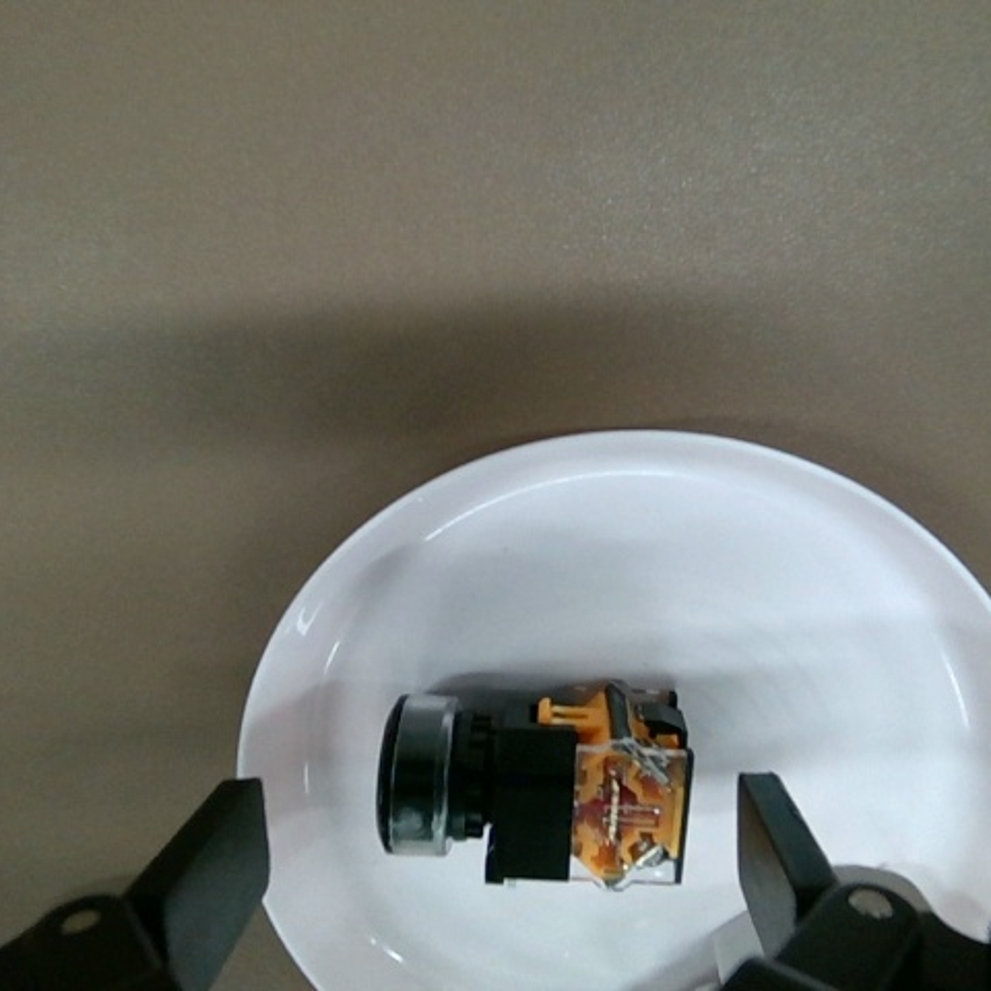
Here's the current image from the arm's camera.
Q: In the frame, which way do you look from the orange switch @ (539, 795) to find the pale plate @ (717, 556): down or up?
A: Up.
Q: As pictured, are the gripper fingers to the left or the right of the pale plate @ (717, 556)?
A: Left.
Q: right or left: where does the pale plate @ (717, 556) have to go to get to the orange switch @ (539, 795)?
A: Left.
